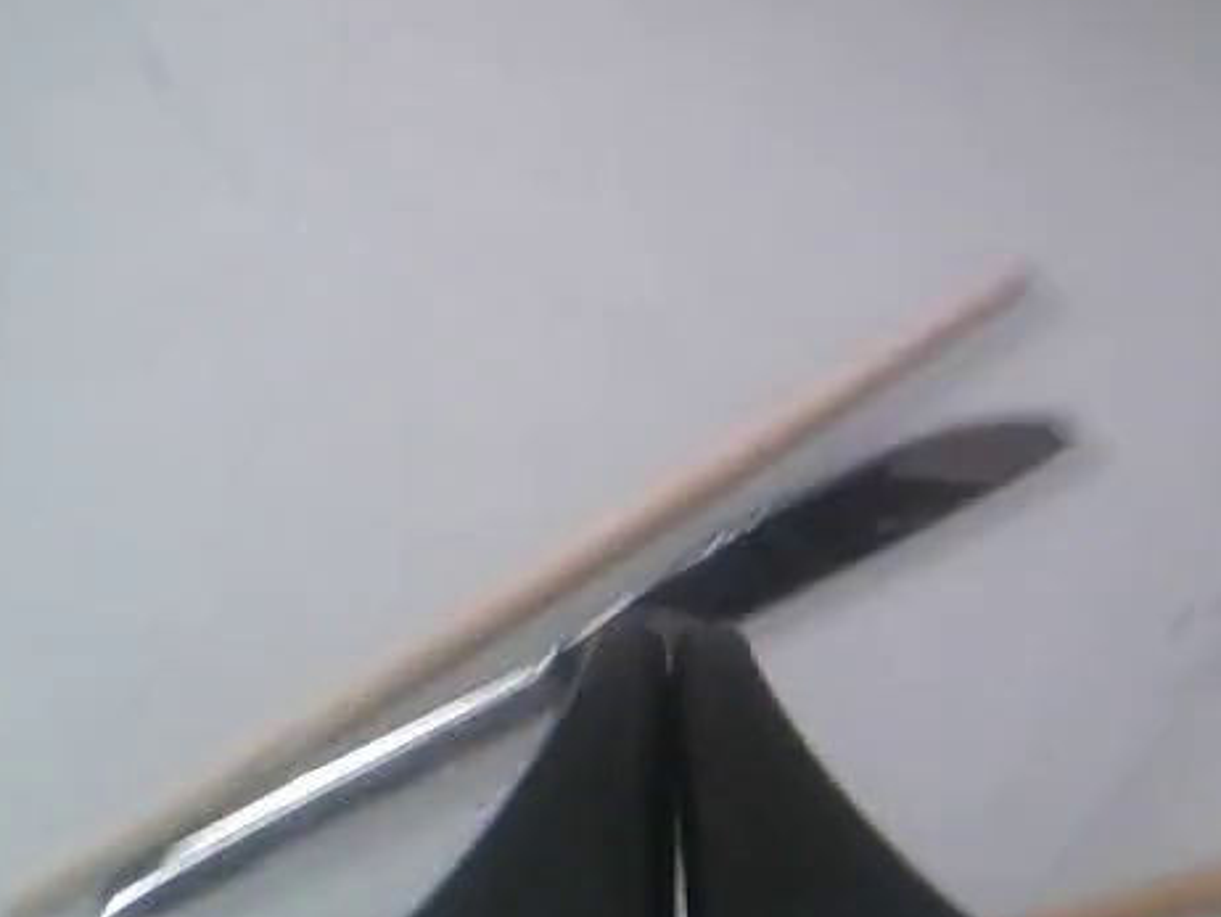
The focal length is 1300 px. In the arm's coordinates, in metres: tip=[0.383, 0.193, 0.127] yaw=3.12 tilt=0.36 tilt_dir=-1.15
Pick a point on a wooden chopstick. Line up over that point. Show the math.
Wooden chopstick: pixel (540, 580)
Where the gripper would land: (744, 608)
Gap right in the image ≈ -0.040 m
Gap up in the image ≈ 0.004 m
Image right, in the arm's axes = (cos(yaw), sin(yaw)) = (cos(3.12), sin(3.12)) = (-1.000, 0.022)
Image up, in the arm's axes = (-sin(yaw), cos(yaw)) = (-0.022, -1.000)
Move = gap right * image right + gap up * image up = -0.040 * (-1.000, 0.022) + 0.004 * (-0.022, -1.000) = (0.040, -0.005) m
Target = tip + move = (0.383, 0.193) + (0.040, -0.005) = (0.423, 0.188) m
Distance to move = sqrt(0.040^2 + (-0.005)^2) = 0.040 m
Lined up before the move (within 0.02 m)? 0.040 >= 0.02, so no
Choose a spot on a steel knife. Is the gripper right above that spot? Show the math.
Steel knife: pixel (844, 529)
Where the gripper would land: (744, 608)
Gap right in the image ≈ 0.019 m
Gap up in the image ≈ 0.016 m
Image right, in the arm's axes = (cos(yaw), sin(yaw)) = (cos(3.12), sin(3.12)) = (-1.000, 0.022)
Image up, in the arm's axes = (-sin(yaw), cos(yaw)) = (-0.022, -1.000)
Move = gap right * image right + gap up * image up = 0.019 * (-1.000, 0.022) + 0.016 * (-0.022, -1.000) = (-0.019, -0.016) m
Target = tip + move = (0.383, 0.193) + (-0.019, -0.016) = (0.364, 0.177) m
Distance to move = sqrt((-0.019)^2 + (-0.016)^2) = 0.025 m
Lined up (within 0.02 m)? 0.025 >= 0.02, so no
